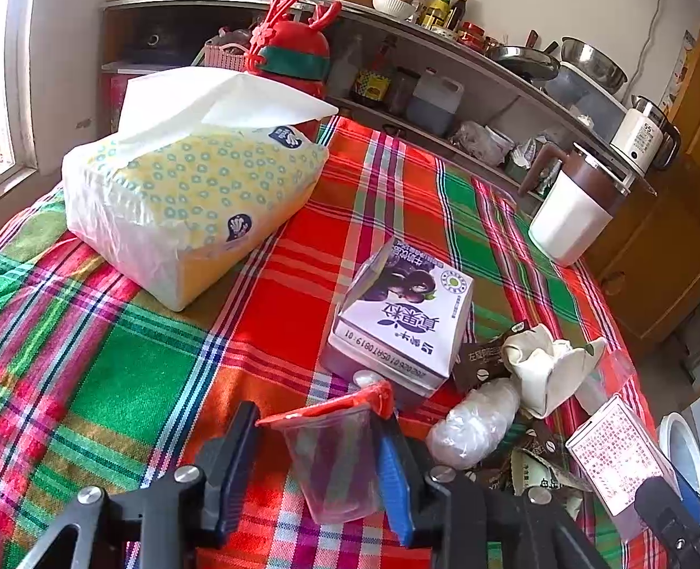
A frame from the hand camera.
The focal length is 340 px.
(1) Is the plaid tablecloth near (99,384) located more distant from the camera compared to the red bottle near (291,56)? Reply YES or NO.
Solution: NO
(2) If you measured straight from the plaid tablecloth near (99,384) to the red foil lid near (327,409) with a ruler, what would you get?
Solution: 0.09 m
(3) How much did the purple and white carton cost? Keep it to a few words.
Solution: Can't tell from the photo
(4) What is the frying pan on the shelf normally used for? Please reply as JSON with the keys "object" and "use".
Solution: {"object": "frying pan", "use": "frying food"}
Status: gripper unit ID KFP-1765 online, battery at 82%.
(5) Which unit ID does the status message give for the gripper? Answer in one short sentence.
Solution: The gripper's unit ID is KFP-1765.
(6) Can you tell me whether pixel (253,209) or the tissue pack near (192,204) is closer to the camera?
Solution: The tissue pack near (192,204)
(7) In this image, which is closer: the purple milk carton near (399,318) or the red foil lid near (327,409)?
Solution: The red foil lid
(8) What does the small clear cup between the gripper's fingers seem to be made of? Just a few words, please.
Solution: Thin, clear plastic
